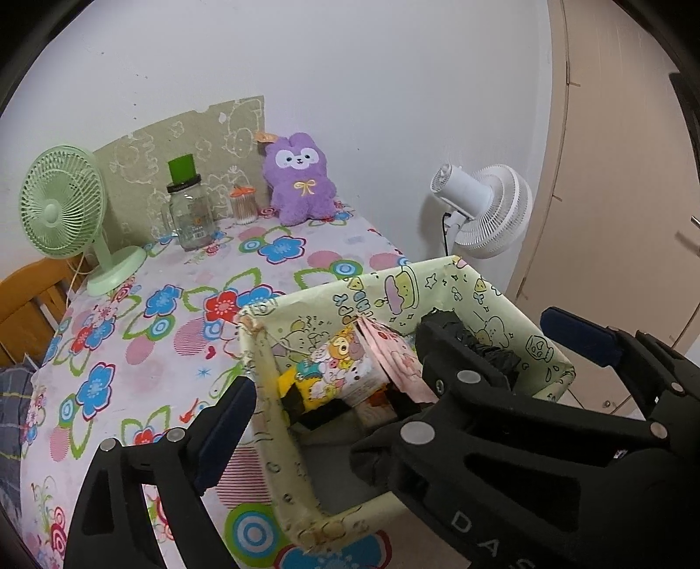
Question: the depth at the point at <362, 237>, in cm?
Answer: 46.9 centimeters.

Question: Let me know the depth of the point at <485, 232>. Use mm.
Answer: 620 millimeters.

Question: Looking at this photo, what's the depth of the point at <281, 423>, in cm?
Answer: 15.2 centimeters.

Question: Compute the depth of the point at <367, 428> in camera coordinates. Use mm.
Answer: 169 millimeters.

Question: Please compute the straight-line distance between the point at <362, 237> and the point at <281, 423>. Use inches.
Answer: 14.8 inches.

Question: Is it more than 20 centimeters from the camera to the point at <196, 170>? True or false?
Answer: True.

